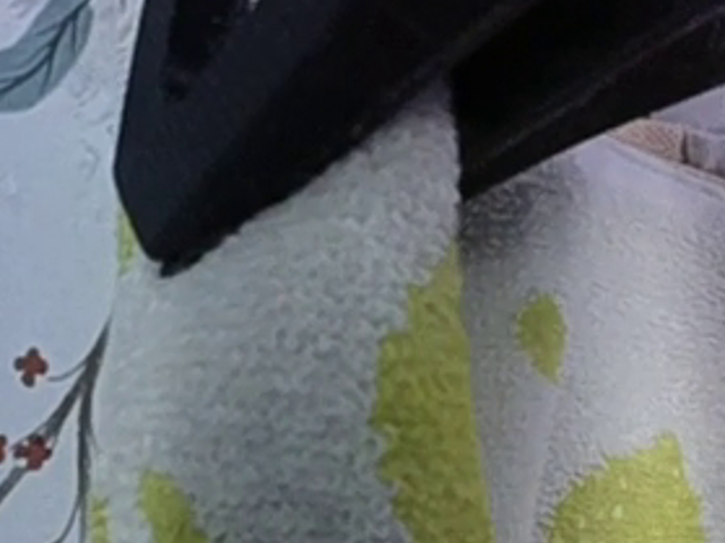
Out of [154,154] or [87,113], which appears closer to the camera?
[154,154]

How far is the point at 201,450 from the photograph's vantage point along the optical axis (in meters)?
0.07

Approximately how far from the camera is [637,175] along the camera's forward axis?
132 millimetres

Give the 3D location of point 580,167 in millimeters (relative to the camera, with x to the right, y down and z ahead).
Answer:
(32, -15, 125)

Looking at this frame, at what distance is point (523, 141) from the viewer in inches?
3.04

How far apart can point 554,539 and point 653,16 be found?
72mm

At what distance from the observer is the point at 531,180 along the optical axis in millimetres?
123

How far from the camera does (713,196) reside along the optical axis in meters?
0.14

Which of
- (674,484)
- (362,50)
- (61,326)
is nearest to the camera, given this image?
(362,50)

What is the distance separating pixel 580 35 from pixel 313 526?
0.04m

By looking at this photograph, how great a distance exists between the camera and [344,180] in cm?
6.9

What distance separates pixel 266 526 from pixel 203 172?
0.094 feet

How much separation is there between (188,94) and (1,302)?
0.129ft

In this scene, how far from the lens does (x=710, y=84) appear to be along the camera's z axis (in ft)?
0.24

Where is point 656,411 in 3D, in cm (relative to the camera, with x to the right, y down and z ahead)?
(4.3, 2.0, 12.2)

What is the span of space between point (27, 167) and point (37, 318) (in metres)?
0.02

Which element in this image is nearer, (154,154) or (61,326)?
(154,154)

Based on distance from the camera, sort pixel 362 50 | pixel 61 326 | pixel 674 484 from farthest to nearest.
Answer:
1. pixel 674 484
2. pixel 61 326
3. pixel 362 50

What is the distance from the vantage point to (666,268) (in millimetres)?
130

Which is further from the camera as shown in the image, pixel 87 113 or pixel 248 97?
pixel 87 113

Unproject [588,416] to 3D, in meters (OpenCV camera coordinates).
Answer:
(0.031, 0.019, 0.116)

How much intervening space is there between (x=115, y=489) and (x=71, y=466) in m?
0.03

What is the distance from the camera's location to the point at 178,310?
0.243ft
